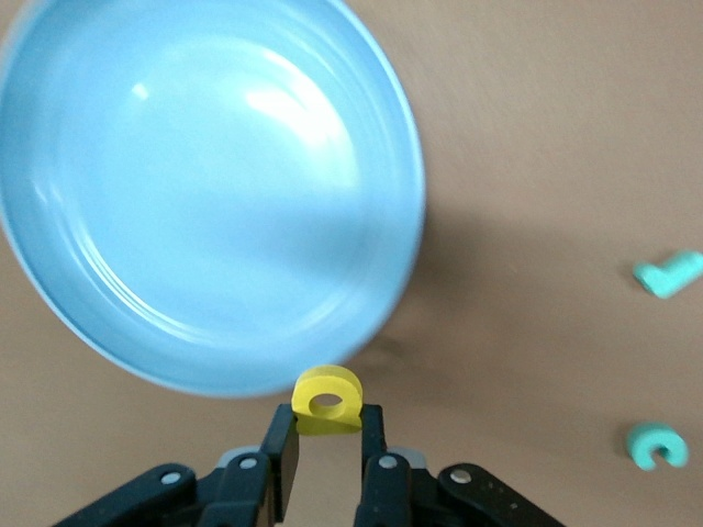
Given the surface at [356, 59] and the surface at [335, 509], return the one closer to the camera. the surface at [356, 59]
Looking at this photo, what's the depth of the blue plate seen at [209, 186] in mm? about 202 millimeters
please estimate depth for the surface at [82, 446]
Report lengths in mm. about 258 millimeters
